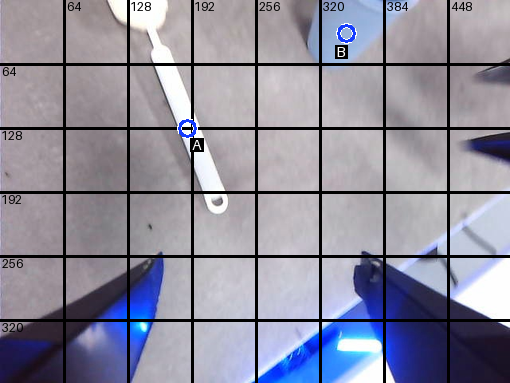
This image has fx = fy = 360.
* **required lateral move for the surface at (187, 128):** Left
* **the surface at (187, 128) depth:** 33 cm
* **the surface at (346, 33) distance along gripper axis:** 26 cm
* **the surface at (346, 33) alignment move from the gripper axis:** 8 cm to the right / 9 cm up
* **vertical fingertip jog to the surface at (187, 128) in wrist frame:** 1 cm up
